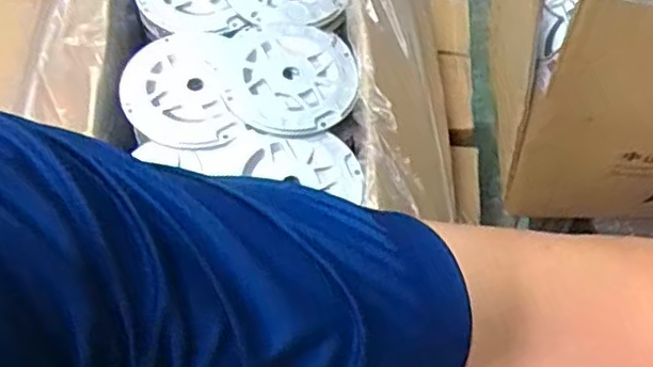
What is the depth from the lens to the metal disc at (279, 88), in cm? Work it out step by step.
Edges: (217, 78), (359, 78)
True size across the view ≈ 14.6 cm
Apparent size = 359 - 217 = 142 px
Focal length ≈ 720 px
Depth = focal length × true size / apparent size = 720 × 14.6 / 142 = 74.0 cm
